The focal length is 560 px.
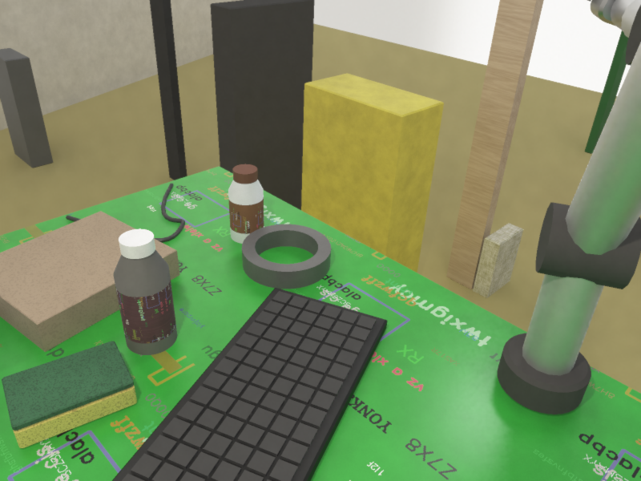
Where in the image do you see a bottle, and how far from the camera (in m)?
(144, 294), 0.500 m

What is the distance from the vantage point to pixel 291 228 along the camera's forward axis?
704 millimetres

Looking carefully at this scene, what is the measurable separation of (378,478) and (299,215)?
0.42 m

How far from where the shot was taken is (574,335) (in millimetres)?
462

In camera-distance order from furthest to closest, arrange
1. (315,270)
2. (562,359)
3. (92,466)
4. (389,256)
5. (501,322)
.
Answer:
(389,256)
(315,270)
(501,322)
(562,359)
(92,466)

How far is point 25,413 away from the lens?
0.44m

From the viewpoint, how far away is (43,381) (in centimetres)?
46.7

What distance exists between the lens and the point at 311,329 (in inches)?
21.71

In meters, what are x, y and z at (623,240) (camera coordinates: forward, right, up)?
(0.408, 0.222, 0.000)

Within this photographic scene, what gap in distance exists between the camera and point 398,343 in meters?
0.56

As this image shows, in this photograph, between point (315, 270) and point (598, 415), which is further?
point (315, 270)

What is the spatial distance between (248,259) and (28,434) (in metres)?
0.28

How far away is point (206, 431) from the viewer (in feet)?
1.45

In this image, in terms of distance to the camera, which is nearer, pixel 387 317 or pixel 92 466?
pixel 92 466

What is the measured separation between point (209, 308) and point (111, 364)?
0.14 m

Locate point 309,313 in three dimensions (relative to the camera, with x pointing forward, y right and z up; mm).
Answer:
(574, -11, -75)

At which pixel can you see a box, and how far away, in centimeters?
(66,279), 57.6 centimeters

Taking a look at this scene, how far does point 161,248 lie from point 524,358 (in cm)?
40.0

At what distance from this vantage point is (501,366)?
513 mm
